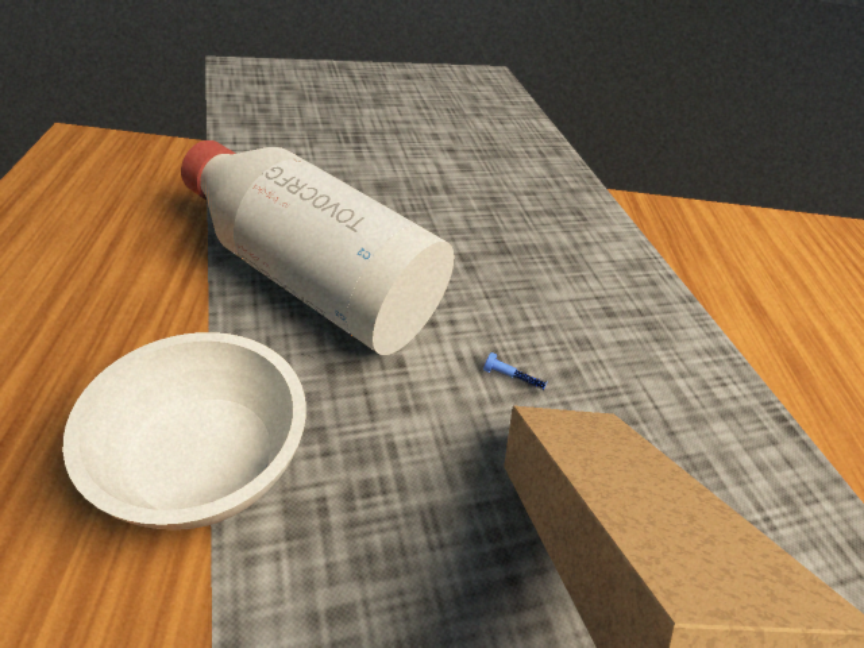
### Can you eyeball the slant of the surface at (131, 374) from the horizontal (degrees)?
About 76°

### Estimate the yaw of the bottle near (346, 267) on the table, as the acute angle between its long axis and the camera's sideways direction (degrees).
About 37°

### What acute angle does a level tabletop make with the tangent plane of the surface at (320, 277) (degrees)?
About 70°

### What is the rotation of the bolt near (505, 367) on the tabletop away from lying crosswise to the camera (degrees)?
About 24°

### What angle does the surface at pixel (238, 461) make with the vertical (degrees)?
About 90°

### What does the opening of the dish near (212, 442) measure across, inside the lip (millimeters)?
About 70 mm

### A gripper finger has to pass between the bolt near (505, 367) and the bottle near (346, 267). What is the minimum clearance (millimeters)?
About 36 mm

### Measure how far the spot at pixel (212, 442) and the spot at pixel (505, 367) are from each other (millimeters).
About 133 mm

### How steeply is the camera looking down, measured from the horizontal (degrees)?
About 46°

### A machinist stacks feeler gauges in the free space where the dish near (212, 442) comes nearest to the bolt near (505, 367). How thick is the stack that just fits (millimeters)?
About 92 mm

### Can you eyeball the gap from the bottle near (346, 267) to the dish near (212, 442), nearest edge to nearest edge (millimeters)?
About 35 mm

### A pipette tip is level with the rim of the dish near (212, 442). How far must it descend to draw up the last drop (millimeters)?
About 26 mm

